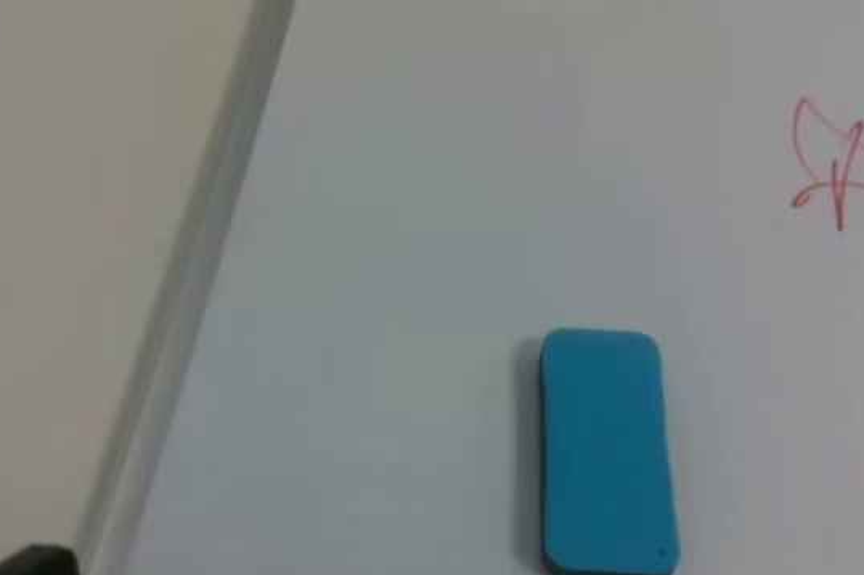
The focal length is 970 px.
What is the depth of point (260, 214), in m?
0.44
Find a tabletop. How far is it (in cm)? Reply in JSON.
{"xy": [26, 243], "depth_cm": 42.2}
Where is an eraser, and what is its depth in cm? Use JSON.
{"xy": [604, 453], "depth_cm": 36.8}
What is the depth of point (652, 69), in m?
0.51
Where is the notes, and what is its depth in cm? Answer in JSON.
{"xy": [847, 169], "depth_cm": 47.8}
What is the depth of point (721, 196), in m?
0.46
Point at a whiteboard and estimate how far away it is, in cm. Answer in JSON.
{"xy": [379, 322], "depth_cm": 41.3}
